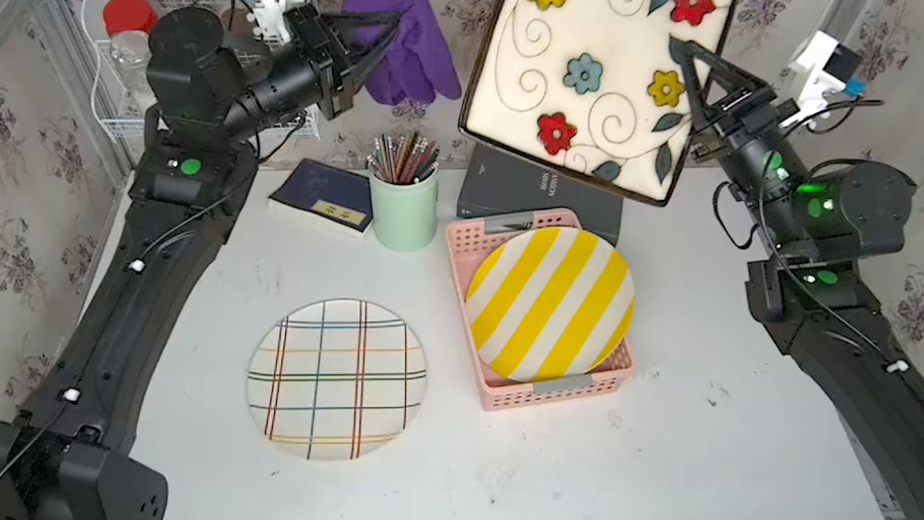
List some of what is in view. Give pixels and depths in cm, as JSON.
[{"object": "round yellow striped plate", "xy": [541, 305], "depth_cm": 98.7}, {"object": "pink perforated plastic basket", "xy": [468, 237], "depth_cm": 105.9}, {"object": "coloured pencils bundle", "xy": [395, 160], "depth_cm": 105.7}]
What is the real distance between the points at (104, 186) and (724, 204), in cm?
104.5
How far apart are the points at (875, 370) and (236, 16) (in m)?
0.599
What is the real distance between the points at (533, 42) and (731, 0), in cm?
19.0
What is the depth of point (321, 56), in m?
0.550
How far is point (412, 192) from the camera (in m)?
1.000
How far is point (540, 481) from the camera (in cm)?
88.0
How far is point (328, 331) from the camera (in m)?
1.005
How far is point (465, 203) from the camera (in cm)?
113.8
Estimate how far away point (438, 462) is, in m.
0.887
